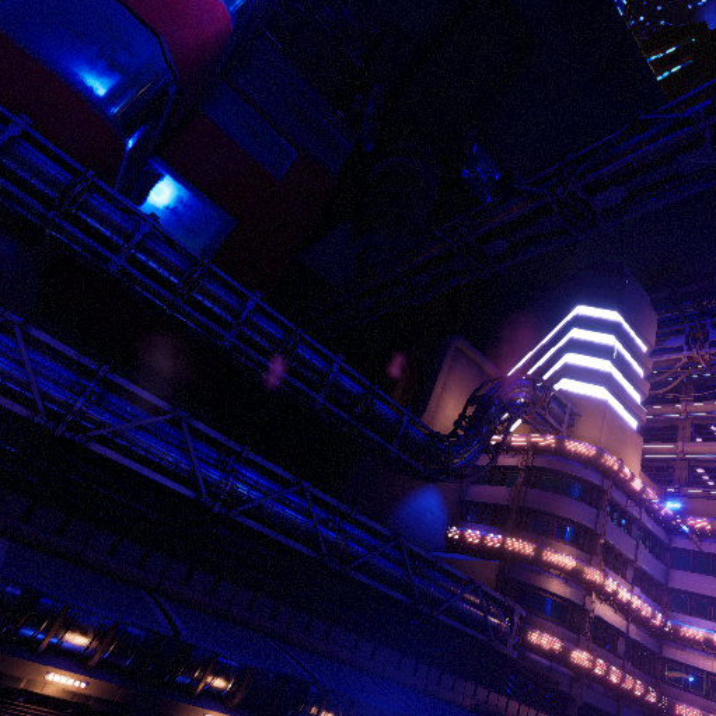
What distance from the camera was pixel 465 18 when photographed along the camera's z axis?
174 feet

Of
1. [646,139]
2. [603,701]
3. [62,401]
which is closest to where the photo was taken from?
[62,401]

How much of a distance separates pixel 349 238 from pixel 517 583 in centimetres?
3230

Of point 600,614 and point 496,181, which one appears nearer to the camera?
point 600,614

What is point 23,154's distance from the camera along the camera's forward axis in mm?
15584

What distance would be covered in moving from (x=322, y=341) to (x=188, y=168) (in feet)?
74.7

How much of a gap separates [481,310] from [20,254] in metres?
54.4

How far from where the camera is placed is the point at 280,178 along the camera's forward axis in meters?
33.8

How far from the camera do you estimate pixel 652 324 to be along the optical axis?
1630 inches

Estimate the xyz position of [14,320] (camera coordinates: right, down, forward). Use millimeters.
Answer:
(-8988, -977, 11470)

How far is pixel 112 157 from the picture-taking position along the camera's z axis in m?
20.2

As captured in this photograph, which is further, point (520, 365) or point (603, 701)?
point (520, 365)

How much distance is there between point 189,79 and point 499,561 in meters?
33.8

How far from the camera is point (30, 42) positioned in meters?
18.2

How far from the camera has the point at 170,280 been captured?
1827 centimetres

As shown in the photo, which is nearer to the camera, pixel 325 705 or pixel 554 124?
pixel 325 705

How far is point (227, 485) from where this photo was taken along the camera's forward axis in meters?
14.2

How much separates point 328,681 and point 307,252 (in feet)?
137

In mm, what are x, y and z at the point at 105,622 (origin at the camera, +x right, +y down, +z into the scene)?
(-7619, 7994, 13090)

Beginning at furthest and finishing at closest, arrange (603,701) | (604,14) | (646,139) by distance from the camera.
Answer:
(604,14), (603,701), (646,139)

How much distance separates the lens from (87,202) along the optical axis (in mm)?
16558

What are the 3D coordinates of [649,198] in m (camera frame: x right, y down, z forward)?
(10.66, -5.83, 16.94)

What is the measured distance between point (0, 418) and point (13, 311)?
8302 millimetres
